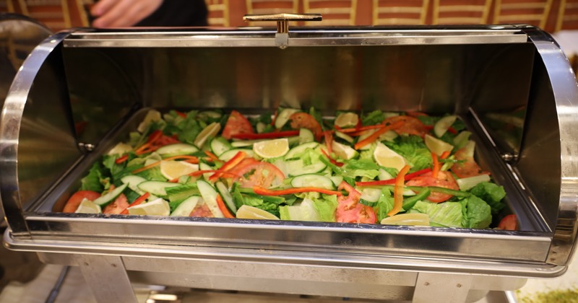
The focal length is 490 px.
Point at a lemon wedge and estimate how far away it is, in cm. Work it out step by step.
Location: (254, 213)
Edge pixels: (237, 211), (278, 218)
Size in the image = √((278 − 237)² + (218 − 211)²) = 42 px
Actual size ≈ 4.6 cm
Distance from the camera = focal length × actual size ÷ size in the image = 490 × 4.6 ÷ 42 = 53.7 cm
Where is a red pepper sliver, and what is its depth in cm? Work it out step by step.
Location: (292, 191)
Edge pixels: (253, 190), (340, 192)
Size in the image = √((340 − 253)² + (192 − 190)²) = 87 px
Actual size ≈ 10.2 cm
Distance from the camera = focal length × actual size ÷ size in the image = 490 × 10.2 ÷ 87 = 57.4 cm
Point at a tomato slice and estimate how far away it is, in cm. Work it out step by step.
Location: (258, 174)
Edge pixels: (230, 170), (284, 177)
Size in the image = √((284 − 230)² + (177 − 170)²) = 54 px
Actual size ≈ 6.7 cm
Distance from the camera = focal length × actual size ÷ size in the image = 490 × 6.7 ÷ 54 = 60.8 cm
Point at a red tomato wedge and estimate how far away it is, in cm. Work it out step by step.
Location: (436, 182)
Edge pixels: (407, 181), (459, 188)
Size in the image = √((459 − 407)² + (188 − 181)²) = 52 px
Actual size ≈ 6.3 cm
Distance from the camera = focal length × actual size ÷ size in the image = 490 × 6.3 ÷ 52 = 59.4 cm
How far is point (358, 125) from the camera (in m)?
0.70
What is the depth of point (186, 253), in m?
0.49
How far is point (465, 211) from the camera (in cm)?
55.5
